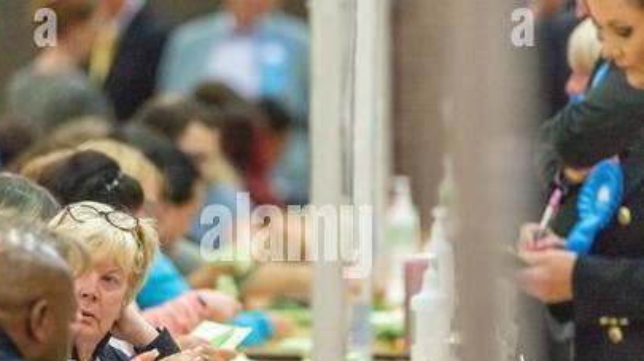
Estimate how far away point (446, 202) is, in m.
5.589
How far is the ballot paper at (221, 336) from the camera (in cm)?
931.2
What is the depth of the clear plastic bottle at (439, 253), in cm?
912.6
